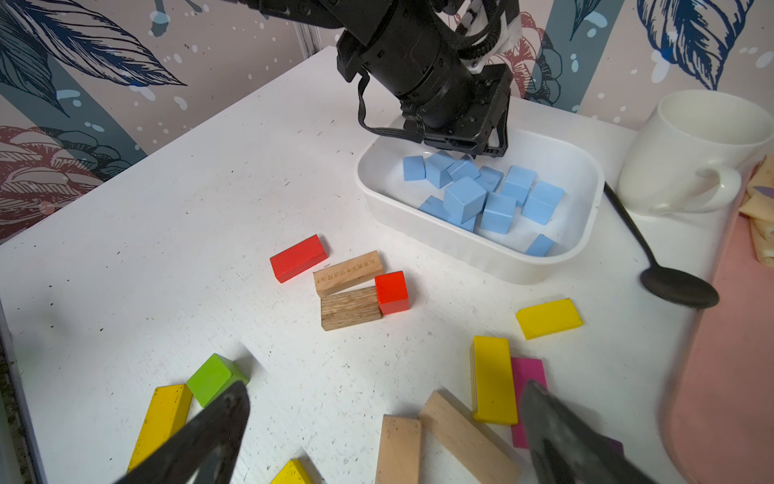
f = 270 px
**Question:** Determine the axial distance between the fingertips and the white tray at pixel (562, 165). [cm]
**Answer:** 25.0

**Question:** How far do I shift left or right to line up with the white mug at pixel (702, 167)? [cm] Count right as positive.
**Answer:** 28.0

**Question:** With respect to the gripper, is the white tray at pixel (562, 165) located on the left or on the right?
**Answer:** right

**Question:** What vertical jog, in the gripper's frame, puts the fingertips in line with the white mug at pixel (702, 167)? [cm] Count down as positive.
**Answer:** -3.4

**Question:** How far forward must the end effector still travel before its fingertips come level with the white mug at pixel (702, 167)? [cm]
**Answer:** 18.1

